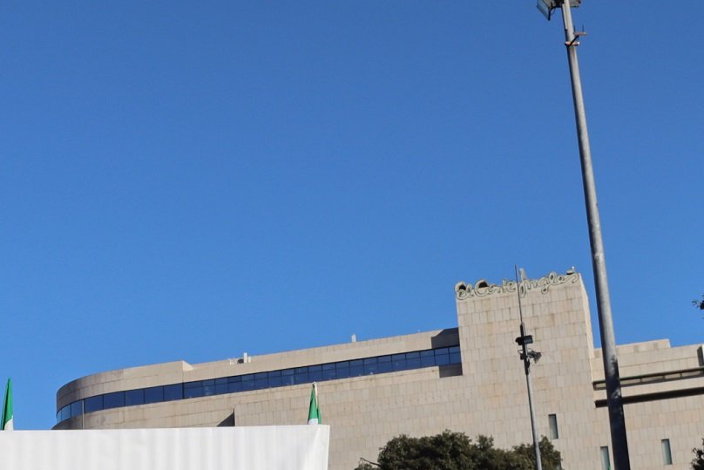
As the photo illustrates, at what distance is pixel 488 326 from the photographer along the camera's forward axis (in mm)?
81547

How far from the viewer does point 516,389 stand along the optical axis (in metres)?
79.6

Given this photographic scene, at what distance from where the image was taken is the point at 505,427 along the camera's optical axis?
79456 millimetres

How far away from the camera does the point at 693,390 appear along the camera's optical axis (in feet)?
255

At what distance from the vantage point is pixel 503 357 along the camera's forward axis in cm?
8058

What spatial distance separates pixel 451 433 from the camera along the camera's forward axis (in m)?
56.7

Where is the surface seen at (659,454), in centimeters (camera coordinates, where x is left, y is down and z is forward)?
(-1730, 1259, 7717)

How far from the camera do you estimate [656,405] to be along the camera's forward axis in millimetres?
78262

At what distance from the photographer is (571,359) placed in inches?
3150

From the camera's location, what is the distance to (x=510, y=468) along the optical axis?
55556mm
